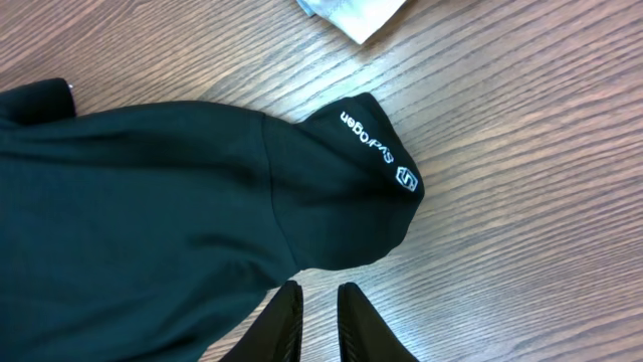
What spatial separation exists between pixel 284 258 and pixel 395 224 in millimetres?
90

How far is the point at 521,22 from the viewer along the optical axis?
0.729ft

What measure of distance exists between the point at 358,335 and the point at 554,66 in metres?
0.248

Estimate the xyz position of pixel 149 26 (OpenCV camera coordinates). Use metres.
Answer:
(-0.137, -0.124, 0.262)

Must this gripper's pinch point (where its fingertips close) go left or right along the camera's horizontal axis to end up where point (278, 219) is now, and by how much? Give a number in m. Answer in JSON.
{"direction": "left", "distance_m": 0.030}

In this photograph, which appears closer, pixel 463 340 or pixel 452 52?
pixel 452 52

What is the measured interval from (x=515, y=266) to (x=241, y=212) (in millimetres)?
213

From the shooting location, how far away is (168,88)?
26.7cm

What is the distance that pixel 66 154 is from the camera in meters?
0.262

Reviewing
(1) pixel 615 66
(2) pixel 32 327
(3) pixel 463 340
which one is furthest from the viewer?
(2) pixel 32 327

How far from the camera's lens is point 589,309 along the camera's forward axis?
242mm

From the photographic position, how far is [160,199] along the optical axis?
10.09 inches

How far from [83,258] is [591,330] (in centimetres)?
40.7

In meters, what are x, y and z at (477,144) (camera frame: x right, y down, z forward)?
(0.116, -0.026, 0.238)

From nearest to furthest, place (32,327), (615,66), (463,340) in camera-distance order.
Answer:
(615,66) < (463,340) < (32,327)

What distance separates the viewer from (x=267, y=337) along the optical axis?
62mm

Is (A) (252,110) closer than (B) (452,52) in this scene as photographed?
No

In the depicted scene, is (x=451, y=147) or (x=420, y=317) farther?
(x=420, y=317)

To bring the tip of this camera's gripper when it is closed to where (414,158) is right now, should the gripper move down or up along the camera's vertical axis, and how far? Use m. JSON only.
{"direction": "up", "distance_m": 0.051}

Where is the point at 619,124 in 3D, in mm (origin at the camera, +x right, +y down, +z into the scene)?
(207, -38, 222)

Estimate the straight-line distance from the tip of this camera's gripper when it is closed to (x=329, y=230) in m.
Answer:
0.147

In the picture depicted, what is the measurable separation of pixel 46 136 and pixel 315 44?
0.229 m

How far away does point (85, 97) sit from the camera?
0.915 ft

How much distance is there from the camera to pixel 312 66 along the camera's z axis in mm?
247

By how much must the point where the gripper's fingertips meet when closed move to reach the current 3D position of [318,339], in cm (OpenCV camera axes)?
(0.1, 10.2, 18.4)

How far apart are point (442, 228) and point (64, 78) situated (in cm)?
34.0

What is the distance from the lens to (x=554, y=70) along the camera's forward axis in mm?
223
